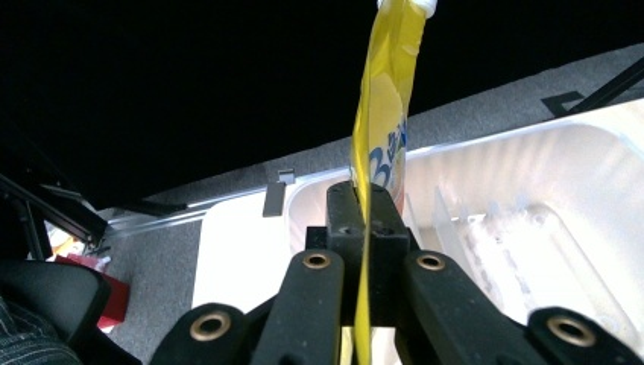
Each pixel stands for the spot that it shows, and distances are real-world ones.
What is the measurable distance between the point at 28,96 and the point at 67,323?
744 millimetres

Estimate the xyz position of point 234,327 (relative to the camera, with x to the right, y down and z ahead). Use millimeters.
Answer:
(-15, 24, 55)

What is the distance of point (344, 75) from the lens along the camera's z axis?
2.653 feet

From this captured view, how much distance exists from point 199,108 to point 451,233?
0.724m

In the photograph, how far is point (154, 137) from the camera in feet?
2.907

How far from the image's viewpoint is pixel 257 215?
360mm

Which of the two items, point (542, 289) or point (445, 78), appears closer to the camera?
point (542, 289)

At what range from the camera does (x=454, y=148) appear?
0.246 meters

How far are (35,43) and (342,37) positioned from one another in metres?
0.631

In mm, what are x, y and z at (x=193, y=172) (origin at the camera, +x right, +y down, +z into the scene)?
(-391, -29, 1008)

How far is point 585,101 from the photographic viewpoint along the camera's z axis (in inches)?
42.64

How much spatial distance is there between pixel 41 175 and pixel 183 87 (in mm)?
609

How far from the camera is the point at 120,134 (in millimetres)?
865

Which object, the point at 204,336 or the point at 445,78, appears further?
the point at 445,78

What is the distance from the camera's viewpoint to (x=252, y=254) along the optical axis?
1.086 feet

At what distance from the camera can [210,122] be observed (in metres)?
0.870

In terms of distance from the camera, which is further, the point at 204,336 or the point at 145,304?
the point at 145,304
